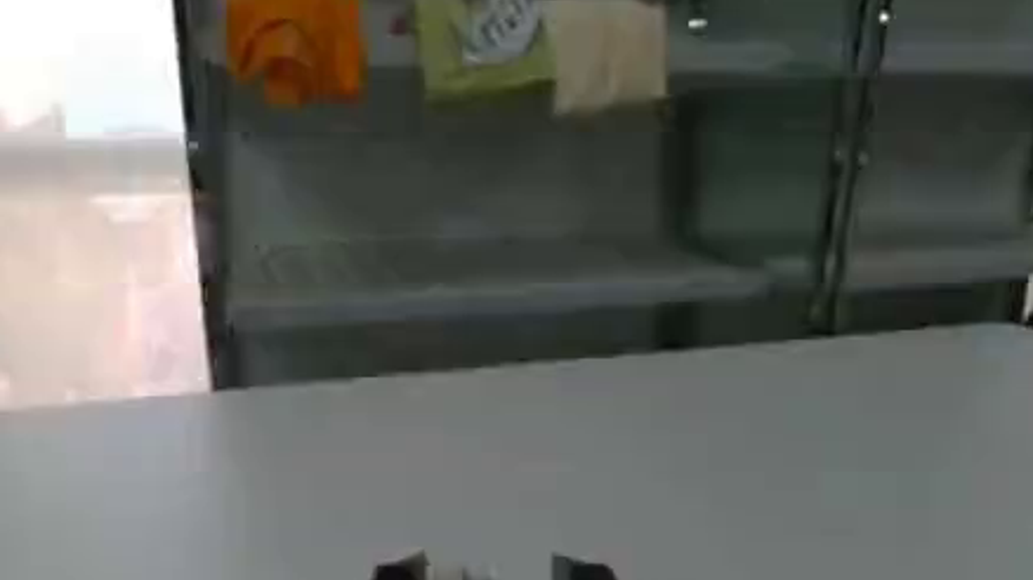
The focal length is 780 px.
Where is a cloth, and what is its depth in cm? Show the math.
Position in the image: (293, 38)
Edges: (226, 48), (363, 36)
Apparent size = √((363 − 226)² + (48 − 36)²) = 138 px
True size ≈ 18.1 cm
Depth = focal length × true size ÷ apparent size = 780 × 18.1 ÷ 138 = 102.3 cm
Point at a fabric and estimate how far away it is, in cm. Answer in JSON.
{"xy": [456, 76], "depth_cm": 108.9}
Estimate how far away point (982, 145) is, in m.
1.780
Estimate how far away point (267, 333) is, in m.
1.497
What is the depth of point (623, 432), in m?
0.538
